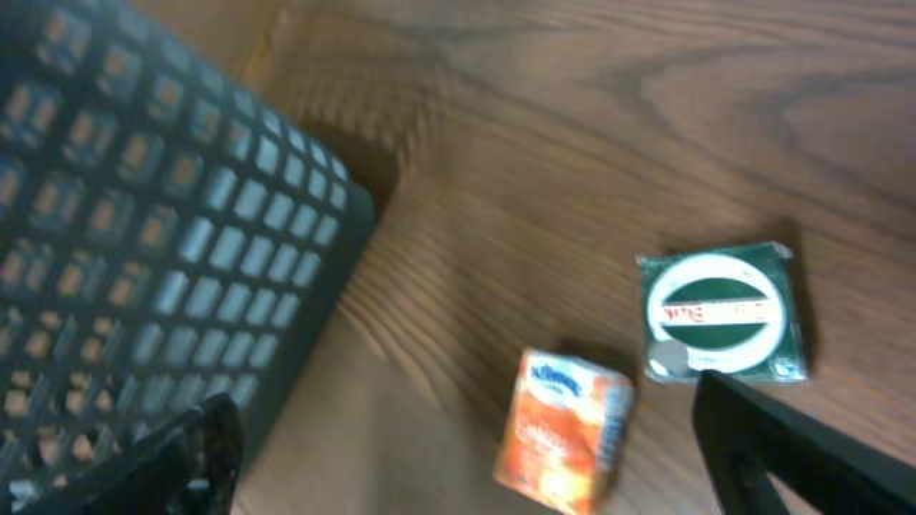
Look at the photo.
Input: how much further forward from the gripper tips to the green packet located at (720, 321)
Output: Around 112mm
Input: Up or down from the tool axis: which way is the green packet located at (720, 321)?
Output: Down
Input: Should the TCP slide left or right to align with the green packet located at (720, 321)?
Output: Right
